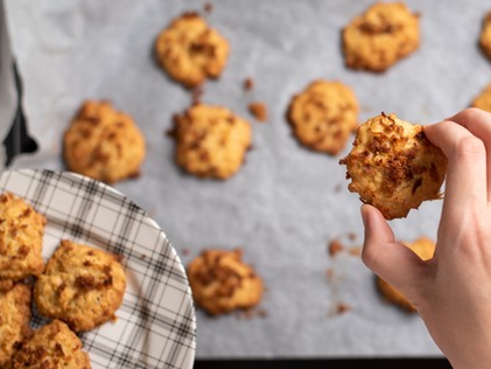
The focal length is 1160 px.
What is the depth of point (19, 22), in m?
0.733
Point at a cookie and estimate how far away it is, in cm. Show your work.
Location: (394, 166)
Edges: (357, 131), (434, 199)
Size in the image = √((434 − 357)² + (199 − 131)²) = 103 px
True size ≈ 5.0 cm
Depth = focal length × true size ÷ size in the image = 1160 × 5.0 ÷ 103 = 56.3 cm
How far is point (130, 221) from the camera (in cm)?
59.2
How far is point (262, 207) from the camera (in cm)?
74.8
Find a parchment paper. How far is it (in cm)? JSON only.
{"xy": [301, 183], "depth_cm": 75.2}
